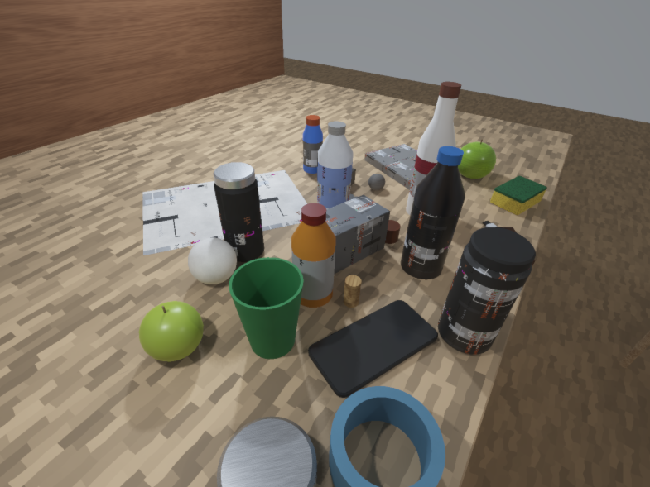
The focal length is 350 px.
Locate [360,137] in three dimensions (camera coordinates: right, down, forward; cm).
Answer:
(9.7, -29.0, 96.6)

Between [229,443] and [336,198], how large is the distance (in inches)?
16.96

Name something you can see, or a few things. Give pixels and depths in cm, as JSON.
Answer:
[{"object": "jar", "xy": [239, 209], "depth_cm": 48.8}, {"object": "ball", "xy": [212, 260], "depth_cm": 47.4}, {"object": "bottle", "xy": [334, 167], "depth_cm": 60.2}, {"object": "cup", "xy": [268, 291], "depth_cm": 43.1}]

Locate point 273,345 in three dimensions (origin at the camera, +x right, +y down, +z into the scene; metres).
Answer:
(-0.058, 0.115, 0.398)

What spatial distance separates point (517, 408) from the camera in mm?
1248

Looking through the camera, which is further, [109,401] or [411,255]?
[411,255]

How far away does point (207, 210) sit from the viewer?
2.186ft

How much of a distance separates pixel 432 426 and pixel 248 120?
3.148 feet

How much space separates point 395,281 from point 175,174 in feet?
1.773

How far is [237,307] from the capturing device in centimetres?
36.6

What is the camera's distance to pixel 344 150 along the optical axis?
59.5 cm

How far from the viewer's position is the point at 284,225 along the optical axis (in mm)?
635

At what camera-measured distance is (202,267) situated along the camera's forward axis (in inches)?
18.63

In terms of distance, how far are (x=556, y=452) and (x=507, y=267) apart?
1174 mm

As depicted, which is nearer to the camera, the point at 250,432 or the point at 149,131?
the point at 250,432

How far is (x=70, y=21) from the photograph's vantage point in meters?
0.826

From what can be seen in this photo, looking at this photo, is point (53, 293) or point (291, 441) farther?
point (53, 293)

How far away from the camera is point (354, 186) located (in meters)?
0.753
